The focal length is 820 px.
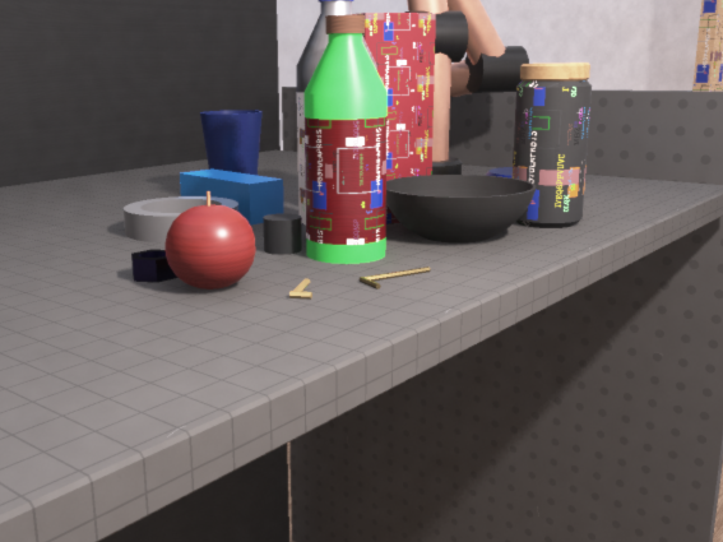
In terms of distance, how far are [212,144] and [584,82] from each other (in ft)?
1.33

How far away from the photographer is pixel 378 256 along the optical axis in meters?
0.65

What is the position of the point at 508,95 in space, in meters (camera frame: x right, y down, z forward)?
(0.211, -0.254, 1.206)

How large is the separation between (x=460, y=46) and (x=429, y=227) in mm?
346

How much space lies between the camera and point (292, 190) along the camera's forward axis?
1.00 metres

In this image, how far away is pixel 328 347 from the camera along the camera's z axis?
45.5 cm

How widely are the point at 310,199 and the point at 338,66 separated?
10.3 centimetres

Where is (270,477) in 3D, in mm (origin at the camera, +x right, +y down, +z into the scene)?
(-176, 401, 1577)

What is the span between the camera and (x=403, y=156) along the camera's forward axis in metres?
0.79

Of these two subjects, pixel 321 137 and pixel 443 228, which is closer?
pixel 321 137

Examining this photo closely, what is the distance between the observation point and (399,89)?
0.77 m

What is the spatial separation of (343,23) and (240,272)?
206 millimetres

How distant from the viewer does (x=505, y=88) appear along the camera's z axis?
108.3cm

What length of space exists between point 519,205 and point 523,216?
0.09 metres

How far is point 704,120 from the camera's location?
3.463ft

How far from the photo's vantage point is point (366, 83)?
61.6cm

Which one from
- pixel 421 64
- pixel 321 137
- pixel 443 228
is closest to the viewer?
pixel 321 137

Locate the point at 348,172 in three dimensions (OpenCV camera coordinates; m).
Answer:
(-0.010, -0.075, 0.624)

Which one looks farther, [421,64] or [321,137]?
[421,64]

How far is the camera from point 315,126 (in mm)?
624

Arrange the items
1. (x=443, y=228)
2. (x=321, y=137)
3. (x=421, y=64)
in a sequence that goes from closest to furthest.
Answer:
1. (x=321, y=137)
2. (x=443, y=228)
3. (x=421, y=64)

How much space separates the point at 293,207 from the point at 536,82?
286mm
